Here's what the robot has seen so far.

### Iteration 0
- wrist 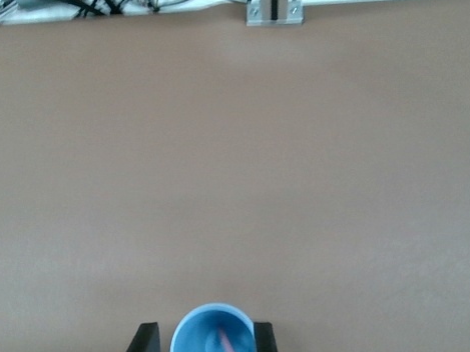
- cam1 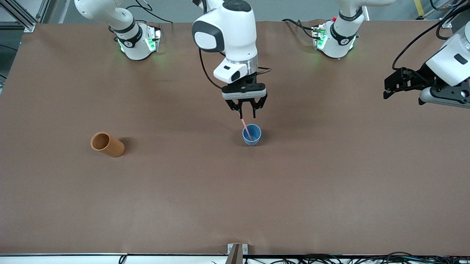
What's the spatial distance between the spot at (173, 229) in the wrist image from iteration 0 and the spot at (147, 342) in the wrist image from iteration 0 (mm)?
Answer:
336 mm

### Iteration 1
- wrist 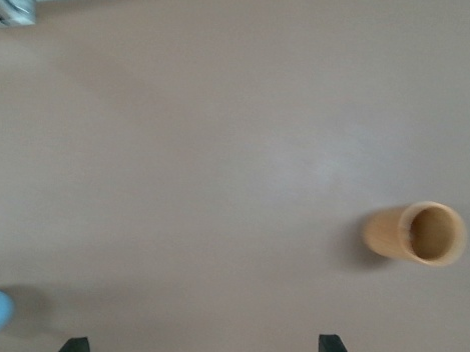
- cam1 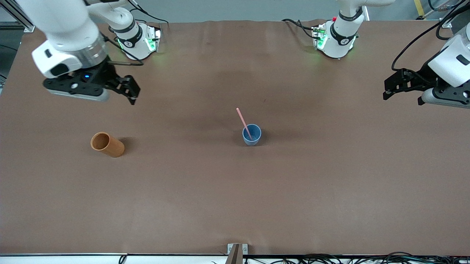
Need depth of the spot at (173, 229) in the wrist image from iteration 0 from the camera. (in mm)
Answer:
470 mm
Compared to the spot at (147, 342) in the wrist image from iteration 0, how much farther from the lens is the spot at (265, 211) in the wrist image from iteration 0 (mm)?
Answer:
332 mm
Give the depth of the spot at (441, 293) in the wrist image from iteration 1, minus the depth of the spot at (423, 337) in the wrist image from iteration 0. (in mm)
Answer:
211 mm
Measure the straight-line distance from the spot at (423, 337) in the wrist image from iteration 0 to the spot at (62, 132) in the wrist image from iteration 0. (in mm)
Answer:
515 mm
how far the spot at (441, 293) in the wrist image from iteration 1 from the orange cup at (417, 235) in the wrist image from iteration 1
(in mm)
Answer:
121 mm
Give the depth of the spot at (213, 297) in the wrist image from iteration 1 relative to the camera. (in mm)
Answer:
593 mm
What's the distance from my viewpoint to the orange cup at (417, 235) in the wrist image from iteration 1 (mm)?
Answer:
579 mm
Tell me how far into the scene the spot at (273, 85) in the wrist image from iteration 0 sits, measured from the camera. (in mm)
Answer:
534 mm
